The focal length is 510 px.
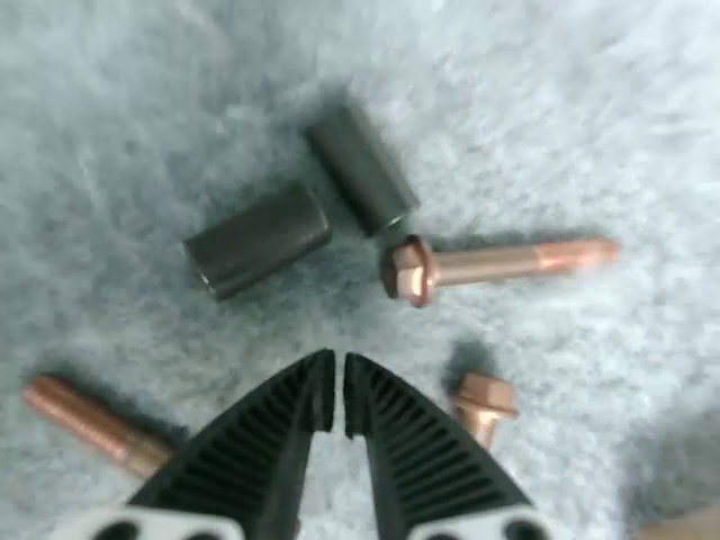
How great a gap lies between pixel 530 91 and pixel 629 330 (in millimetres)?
85

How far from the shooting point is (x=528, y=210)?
6.44 inches

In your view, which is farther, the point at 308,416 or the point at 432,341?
the point at 432,341

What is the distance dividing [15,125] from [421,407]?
123 millimetres

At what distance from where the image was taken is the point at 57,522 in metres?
0.124

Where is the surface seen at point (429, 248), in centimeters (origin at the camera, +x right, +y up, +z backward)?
(1.7, 0.7, -15.4)

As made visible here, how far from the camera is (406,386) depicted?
0.114 metres

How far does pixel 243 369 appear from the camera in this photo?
0.454 ft

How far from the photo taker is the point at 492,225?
6.30 inches

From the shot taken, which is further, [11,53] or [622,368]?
[622,368]

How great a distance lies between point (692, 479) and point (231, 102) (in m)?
0.190

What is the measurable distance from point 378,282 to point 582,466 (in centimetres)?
8.7

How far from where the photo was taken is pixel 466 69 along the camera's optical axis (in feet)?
0.530

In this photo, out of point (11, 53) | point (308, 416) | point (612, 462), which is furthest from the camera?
point (612, 462)

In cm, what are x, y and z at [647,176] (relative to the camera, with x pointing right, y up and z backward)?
(9.5, 3.3, -17.6)

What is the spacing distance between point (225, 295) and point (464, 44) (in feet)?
0.352

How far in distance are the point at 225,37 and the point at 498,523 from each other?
0.137 metres

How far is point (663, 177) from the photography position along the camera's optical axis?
178 mm

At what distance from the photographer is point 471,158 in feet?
0.525

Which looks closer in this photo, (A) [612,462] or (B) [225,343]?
(B) [225,343]

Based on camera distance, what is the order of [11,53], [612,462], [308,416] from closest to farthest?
[308,416]
[11,53]
[612,462]

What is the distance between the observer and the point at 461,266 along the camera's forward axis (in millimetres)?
147

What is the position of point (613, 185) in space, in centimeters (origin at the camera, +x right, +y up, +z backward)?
(8.1, 2.9, -17.2)
